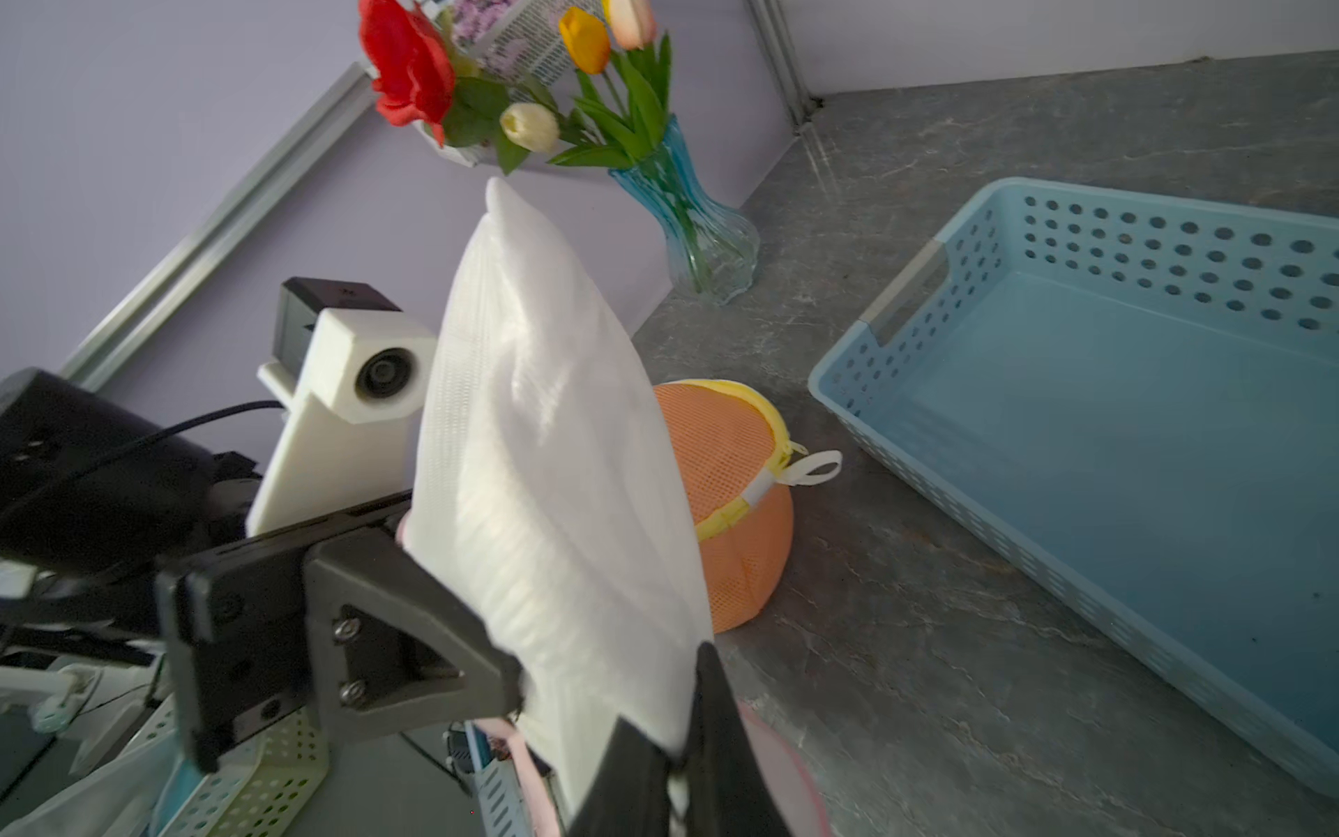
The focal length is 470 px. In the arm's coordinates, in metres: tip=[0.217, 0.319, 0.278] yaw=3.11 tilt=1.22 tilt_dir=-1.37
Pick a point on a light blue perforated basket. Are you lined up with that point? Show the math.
Light blue perforated basket: pixel (1099, 396)
Spot straight below the gripper: (924, 776)
Error right in the picture ≈ 0.170 m
Error up in the picture ≈ 0.186 m
Picture right, in the arm's axes = (cos(yaw), sin(yaw)) = (cos(3.11), sin(3.11)) = (-1.000, 0.032)
Picture up, in the arm's axes = (-sin(yaw), cos(yaw)) = (-0.032, -1.000)
Move = error right × picture right + error up × picture up = 0.170 × (-1.000, 0.032) + 0.186 × (-0.032, -1.000) = (-0.176, -0.181) m
Target = tip + move = (0.217, 0.319) + (-0.176, -0.181) = (0.041, 0.138) m
Distance to move = √((-0.176)² + (-0.181)²) = 0.252 m
Lined up (within 0.02 m)? 0.252 ≥ 0.02, so no
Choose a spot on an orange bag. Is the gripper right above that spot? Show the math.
Orange bag: pixel (741, 562)
Spot straight below the gripper: (924, 776)
Error right in the picture ≈ -0.073 m
Error up in the picture ≈ 0.111 m
Picture right, in the arm's axes = (cos(yaw), sin(yaw)) = (cos(3.11), sin(3.11)) = (-1.000, 0.032)
Picture up, in the arm's axes = (-sin(yaw), cos(yaw)) = (-0.032, -1.000)
Move = error right × picture right + error up × picture up = -0.073 × (-1.000, 0.032) + 0.111 × (-0.032, -1.000) = (0.069, -0.113) m
Target = tip + move = (0.217, 0.319) + (0.069, -0.113) = (0.286, 0.206) m
Distance to move = √(0.069² + (-0.113)²) = 0.132 m
Lined up (within 0.02 m)? 0.132 ≥ 0.02, so no
